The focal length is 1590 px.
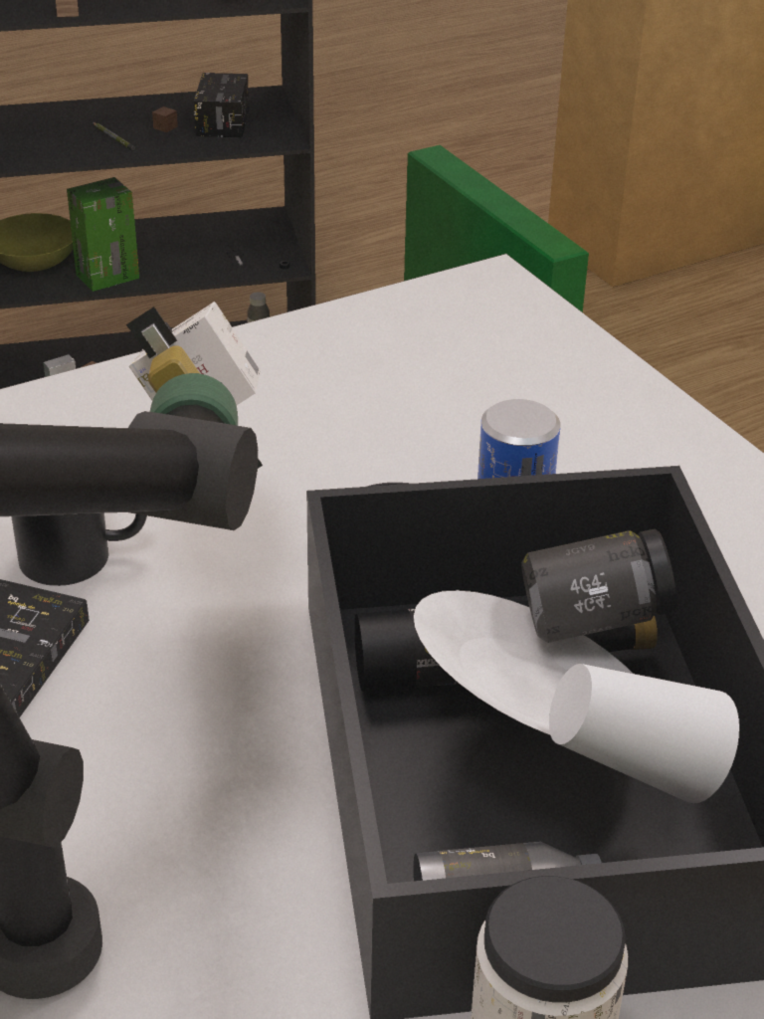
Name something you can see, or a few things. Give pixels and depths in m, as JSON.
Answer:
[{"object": "cup", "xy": [648, 728], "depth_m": 1.004}]

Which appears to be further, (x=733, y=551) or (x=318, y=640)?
(x=733, y=551)

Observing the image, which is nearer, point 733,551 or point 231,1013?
point 231,1013

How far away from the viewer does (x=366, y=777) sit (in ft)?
3.288

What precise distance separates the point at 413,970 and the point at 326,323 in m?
0.852

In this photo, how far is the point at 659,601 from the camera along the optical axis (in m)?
1.155

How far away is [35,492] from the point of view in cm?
76.9

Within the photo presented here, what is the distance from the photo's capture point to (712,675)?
119.8cm

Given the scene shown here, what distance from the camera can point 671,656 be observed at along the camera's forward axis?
1270 millimetres

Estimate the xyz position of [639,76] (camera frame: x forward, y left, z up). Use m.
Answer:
(2.995, -0.483, 0.814)

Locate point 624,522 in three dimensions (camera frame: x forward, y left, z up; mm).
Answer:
(1292, -196, -11)

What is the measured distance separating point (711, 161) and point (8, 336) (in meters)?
1.441

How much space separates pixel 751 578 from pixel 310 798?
17.51 inches

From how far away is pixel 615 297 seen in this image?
3.240 m

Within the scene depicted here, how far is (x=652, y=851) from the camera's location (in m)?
1.110

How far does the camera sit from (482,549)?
1289 mm

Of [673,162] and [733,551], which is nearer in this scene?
[733,551]

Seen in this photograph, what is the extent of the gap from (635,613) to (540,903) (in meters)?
0.308
